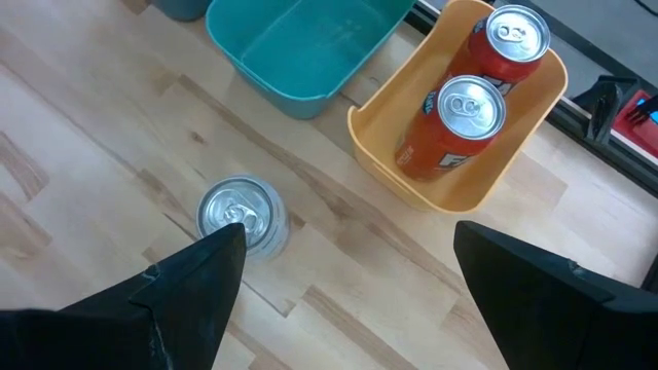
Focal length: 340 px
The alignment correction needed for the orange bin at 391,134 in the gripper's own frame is 6.2 cm right and 2.6 cm down.
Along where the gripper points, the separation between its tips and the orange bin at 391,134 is 28.1 cm.
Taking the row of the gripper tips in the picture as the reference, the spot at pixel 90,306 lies below it.
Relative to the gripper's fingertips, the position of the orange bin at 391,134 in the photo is higher.
